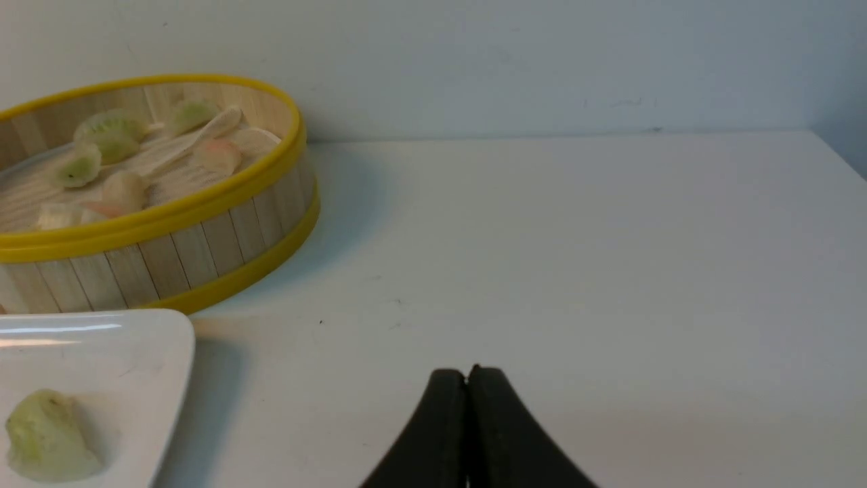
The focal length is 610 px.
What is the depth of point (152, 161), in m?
0.50
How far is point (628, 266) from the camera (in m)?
0.40
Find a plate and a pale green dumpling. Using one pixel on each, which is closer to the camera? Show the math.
Plate: at (110, 356), depth ≈ 34.9 cm
Pale green dumpling: at (194, 112), depth ≈ 54.0 cm
Compare the depths: 34.9 < 54.0
Closer: plate
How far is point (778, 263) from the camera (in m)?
0.39
